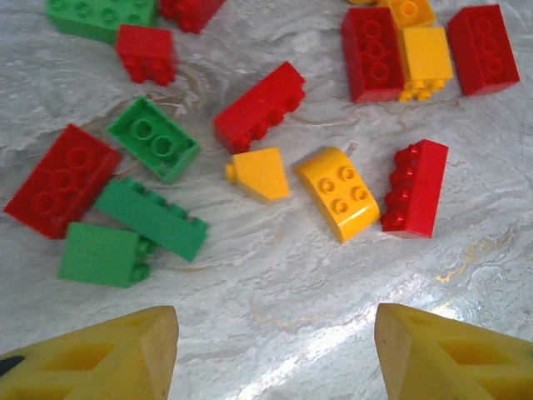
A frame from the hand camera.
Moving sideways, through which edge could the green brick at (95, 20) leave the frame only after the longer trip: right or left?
Right.

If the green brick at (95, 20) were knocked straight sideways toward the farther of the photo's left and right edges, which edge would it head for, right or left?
Right.

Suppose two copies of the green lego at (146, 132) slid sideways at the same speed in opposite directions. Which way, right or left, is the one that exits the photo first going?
Left.

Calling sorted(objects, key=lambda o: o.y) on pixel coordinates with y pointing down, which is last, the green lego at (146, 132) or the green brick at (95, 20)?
The green lego.

